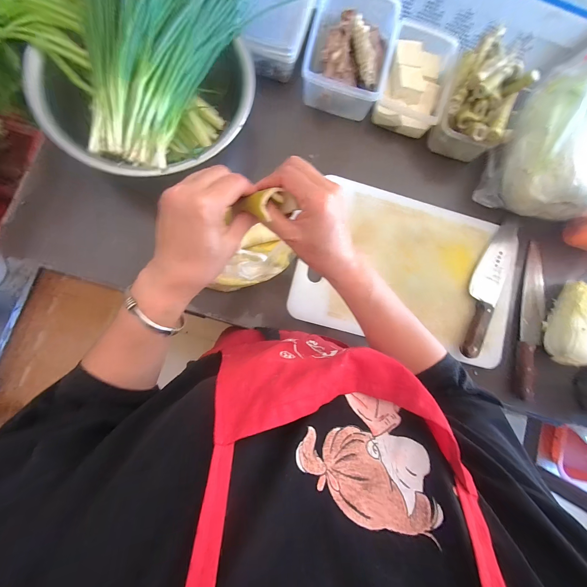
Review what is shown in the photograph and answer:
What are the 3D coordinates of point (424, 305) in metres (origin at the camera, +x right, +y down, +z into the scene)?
(0.262, 0.023, 0.527)

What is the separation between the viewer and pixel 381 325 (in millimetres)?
286

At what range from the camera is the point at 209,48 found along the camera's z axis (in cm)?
42.9

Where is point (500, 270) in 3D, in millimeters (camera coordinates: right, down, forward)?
(410, -46, 523)

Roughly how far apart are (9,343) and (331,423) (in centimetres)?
162.3

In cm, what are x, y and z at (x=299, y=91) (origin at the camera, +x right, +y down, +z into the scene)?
(1.2, -41.6, 54.2)

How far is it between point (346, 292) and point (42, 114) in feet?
1.75

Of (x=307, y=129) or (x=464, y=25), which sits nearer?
(x=307, y=129)

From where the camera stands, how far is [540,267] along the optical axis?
1.789 feet

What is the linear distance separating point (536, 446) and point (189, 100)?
1.13 metres

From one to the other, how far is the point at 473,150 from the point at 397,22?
0.28 m

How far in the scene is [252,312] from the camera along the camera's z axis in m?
0.77

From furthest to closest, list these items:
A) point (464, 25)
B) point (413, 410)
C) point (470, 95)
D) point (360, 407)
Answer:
point (464, 25) → point (470, 95) → point (360, 407) → point (413, 410)

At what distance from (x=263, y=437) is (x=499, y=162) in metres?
0.66

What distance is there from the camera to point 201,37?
0.42 m

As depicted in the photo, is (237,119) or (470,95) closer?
(237,119)

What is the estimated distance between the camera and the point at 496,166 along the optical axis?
53.5 centimetres

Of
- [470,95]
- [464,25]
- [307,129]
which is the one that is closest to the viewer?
[470,95]

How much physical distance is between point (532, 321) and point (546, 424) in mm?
361

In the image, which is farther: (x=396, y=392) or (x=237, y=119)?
(x=237, y=119)

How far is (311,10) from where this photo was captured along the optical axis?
49.8 centimetres

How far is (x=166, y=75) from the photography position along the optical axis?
407 mm

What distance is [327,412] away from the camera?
8.60 inches
